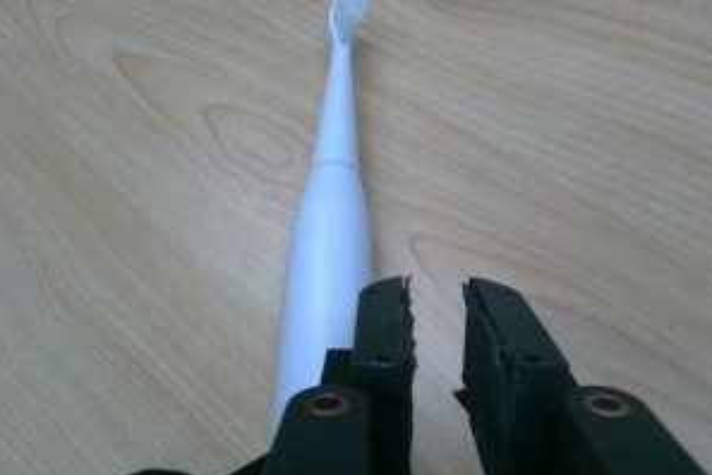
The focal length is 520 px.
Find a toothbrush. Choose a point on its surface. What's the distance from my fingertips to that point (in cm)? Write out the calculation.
Where the fingertips would meet: pixel (431, 317), depth ≈ 11.2 cm
Toothbrush: pixel (329, 269), depth ≈ 14.2 cm
Ahead = object depth - fingertip depth = 14.2 - 11.2 = 3.0 cm
Right of the fingertips ≈ -2.5 cm
Down from the fingertips ≈ -1.1 cm
Straight-line distance = √(ahead² + right² + down²) = √(3.0² + (-2.5)² + (-1.1)²) = 4.1 cm
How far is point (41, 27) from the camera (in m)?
0.229
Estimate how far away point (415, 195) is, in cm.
16.8
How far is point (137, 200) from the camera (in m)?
0.180
